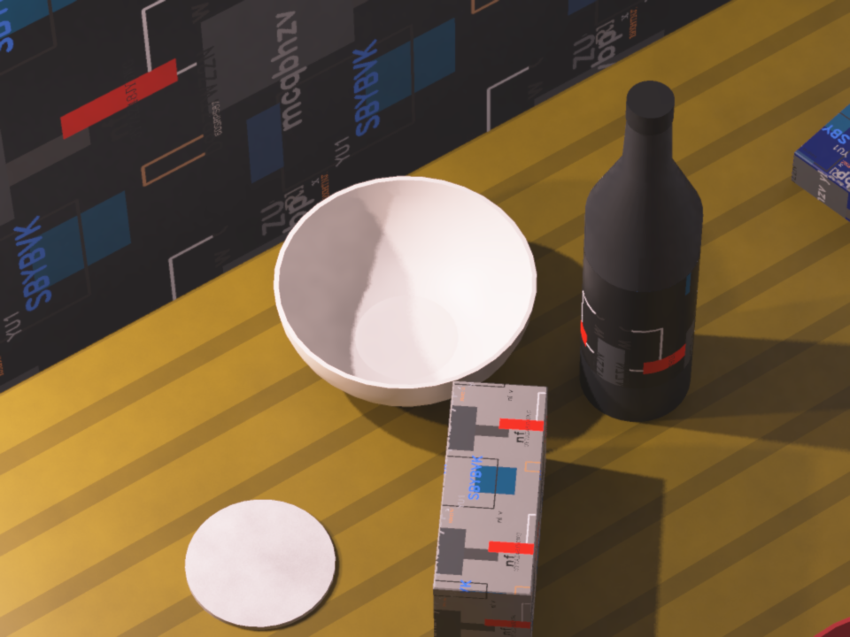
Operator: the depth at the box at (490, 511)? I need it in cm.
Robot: It's about 250 centimeters away.
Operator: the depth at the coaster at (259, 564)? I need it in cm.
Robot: It's about 258 centimeters away.
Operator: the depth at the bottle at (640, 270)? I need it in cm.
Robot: It's about 251 centimeters away.
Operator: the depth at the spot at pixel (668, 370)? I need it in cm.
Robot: It's about 261 centimeters away.
